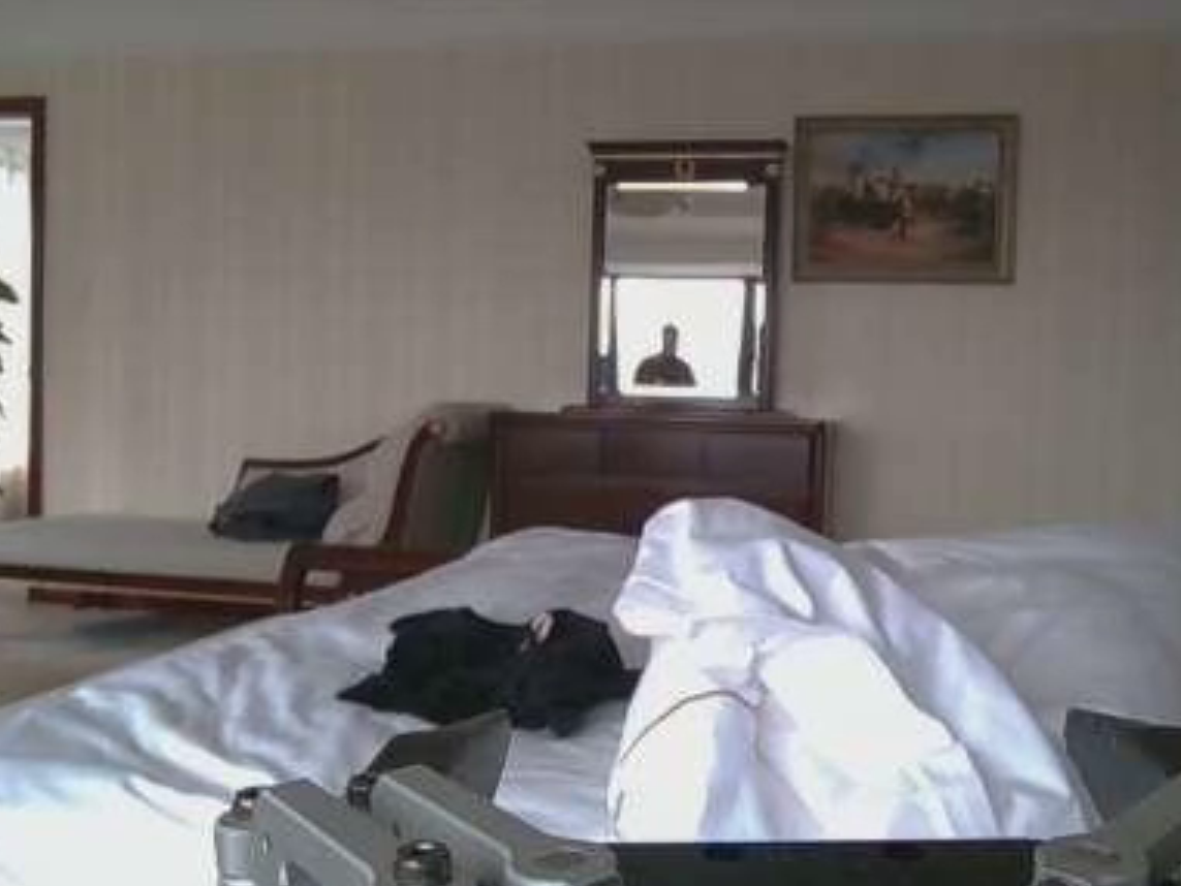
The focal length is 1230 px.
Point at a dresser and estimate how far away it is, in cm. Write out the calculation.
Position in the image: (578, 469)
Edge pixels: (494, 472), (829, 472)
Span in the image = 829 - 494 = 335 px
True span ~ 115.7 cm
Depth = focal length * true span / span in the image = 1230 * 115.7 / 335 = 424.8 cm
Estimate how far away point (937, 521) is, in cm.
444.2
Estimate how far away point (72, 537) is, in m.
4.242
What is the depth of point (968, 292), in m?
4.433
